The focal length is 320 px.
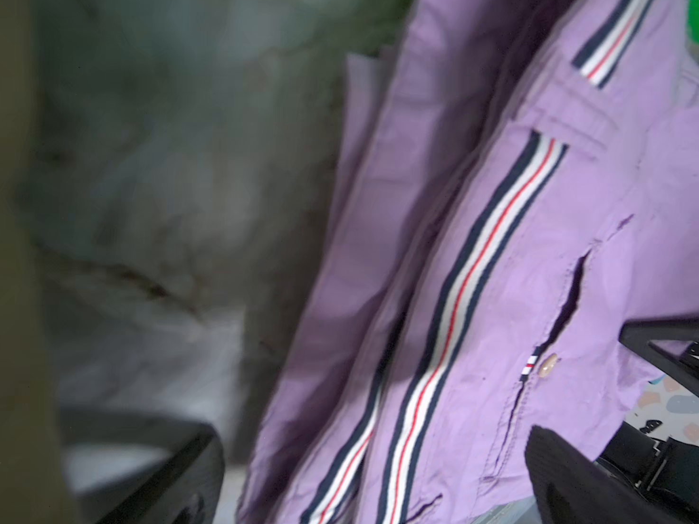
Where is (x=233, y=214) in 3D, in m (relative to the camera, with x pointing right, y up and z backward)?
(-0.026, 0.010, -0.076)

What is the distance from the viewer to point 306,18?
0.068 m

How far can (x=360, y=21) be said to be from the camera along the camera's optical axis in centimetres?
7.2

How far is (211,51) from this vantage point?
63 millimetres

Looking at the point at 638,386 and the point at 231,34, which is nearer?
the point at 231,34

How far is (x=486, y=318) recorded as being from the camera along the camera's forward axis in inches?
4.01

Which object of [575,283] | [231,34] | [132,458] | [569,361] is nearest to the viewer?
[231,34]

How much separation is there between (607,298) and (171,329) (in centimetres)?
21.0

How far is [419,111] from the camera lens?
0.247 ft

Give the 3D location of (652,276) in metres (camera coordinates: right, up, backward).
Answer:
(0.193, -0.008, -0.187)

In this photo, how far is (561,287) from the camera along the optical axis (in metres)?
0.129

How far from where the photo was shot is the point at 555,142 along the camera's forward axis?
0.075m

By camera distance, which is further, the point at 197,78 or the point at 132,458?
the point at 132,458

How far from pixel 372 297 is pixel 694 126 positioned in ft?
0.596

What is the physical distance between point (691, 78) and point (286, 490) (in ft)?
0.715

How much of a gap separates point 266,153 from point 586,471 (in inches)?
3.90

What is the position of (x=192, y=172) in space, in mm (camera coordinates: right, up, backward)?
(-32, 17, -69)

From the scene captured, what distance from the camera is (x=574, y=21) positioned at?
0.061 metres

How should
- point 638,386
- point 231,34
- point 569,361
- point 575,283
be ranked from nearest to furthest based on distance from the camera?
point 231,34, point 575,283, point 569,361, point 638,386

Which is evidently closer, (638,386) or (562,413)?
(562,413)

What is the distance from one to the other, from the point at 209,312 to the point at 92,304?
0.072ft

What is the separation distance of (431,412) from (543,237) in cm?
6.5

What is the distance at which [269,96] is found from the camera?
0.070 m
